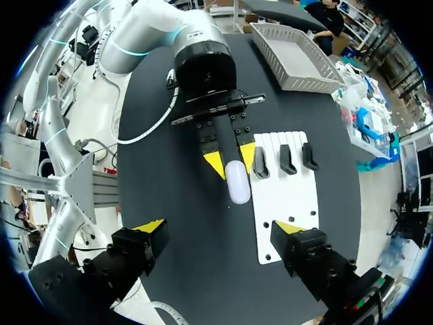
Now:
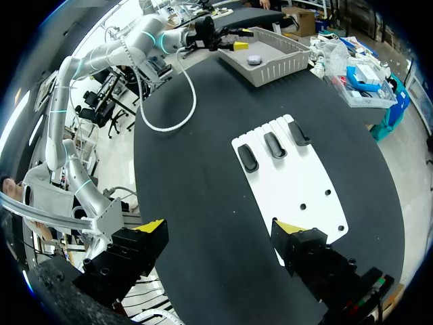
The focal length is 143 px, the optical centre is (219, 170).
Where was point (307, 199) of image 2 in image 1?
[296, 214]
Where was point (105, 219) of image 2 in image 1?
[74, 178]
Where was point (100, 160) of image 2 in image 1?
[76, 101]
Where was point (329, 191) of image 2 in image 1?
[314, 212]
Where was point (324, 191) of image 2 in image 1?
[310, 211]
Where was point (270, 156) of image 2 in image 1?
[277, 166]
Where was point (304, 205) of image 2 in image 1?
[292, 218]
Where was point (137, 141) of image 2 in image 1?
[130, 94]
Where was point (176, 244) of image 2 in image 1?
hidden
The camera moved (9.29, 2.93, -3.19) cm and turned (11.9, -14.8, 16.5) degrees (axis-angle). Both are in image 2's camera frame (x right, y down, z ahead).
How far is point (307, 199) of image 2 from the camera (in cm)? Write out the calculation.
In image 1: (296, 214)
Lens distortion: too large to triangulate
Estimated depth ≈ 23.5 cm
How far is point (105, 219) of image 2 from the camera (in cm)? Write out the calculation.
In image 1: (74, 178)
Lens distortion: too large to triangulate
Estimated depth ≈ 43.1 cm
